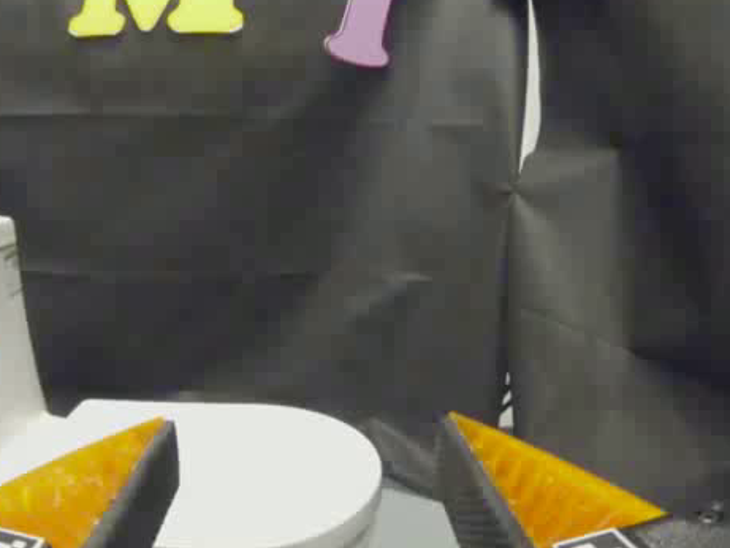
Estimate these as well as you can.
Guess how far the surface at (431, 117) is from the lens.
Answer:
Approximately 1106 millimeters.
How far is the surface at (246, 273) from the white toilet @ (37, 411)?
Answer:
Approximately 632 millimeters.
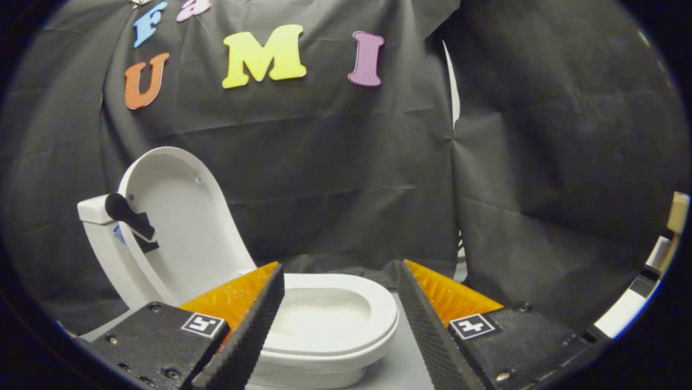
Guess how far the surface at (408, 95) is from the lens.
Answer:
Approximately 939 millimeters.
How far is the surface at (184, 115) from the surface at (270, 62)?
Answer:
Approximately 516 millimeters.
